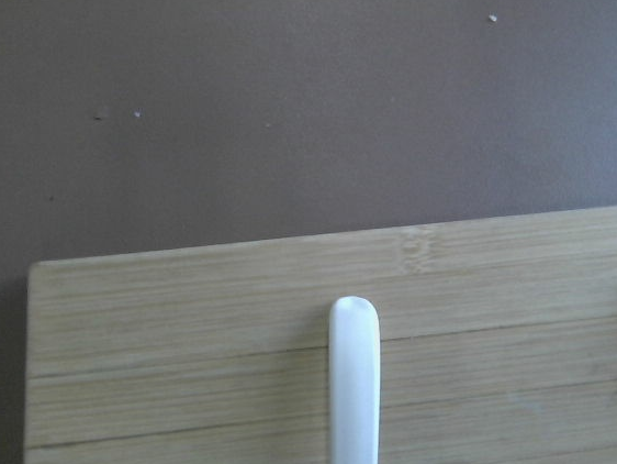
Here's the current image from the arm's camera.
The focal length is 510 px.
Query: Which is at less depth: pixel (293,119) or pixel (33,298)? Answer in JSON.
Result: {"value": "pixel (33,298)"}
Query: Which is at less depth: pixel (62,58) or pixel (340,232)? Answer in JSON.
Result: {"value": "pixel (340,232)"}
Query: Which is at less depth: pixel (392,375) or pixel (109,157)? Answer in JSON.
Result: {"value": "pixel (392,375)"}
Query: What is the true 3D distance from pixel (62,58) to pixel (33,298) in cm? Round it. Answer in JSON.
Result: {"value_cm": 11}
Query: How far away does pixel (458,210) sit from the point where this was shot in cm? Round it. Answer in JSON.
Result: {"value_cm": 21}
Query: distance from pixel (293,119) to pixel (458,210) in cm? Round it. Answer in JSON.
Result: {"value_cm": 8}
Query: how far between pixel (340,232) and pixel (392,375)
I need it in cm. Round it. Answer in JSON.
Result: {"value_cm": 6}
